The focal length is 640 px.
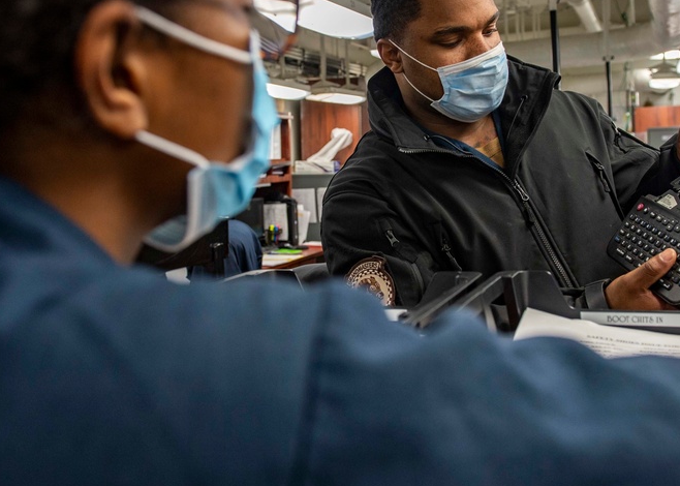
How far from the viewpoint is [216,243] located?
3.86 ft

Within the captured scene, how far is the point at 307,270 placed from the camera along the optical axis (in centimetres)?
115

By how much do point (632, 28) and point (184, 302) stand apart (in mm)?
6690

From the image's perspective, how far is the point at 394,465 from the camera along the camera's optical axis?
1.00 ft

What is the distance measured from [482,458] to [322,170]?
16.7 ft

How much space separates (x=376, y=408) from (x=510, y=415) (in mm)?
68

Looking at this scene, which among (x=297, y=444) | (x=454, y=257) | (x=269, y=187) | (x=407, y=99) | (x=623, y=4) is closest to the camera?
(x=297, y=444)

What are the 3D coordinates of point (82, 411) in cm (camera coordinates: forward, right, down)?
(31, -12, 8)

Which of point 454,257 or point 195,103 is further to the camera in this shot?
point 454,257

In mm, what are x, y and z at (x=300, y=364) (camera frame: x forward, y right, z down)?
(312, -19, 58)

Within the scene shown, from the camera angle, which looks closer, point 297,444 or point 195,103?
point 297,444

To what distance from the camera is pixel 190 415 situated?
303 millimetres

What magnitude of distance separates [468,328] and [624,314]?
517 millimetres

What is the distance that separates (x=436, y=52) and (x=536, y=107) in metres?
0.26

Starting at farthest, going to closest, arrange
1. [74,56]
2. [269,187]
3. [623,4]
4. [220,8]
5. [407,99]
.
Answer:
[623,4] → [269,187] → [407,99] → [220,8] → [74,56]

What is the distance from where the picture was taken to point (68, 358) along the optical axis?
31 centimetres

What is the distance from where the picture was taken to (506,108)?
1448 millimetres

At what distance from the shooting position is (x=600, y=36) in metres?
6.15

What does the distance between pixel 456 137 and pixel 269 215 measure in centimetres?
342

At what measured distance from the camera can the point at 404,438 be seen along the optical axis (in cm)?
30

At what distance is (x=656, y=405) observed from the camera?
0.34 metres

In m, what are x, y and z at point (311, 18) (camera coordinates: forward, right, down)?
(2.58, -0.12, -0.93)

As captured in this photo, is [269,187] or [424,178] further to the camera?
[269,187]
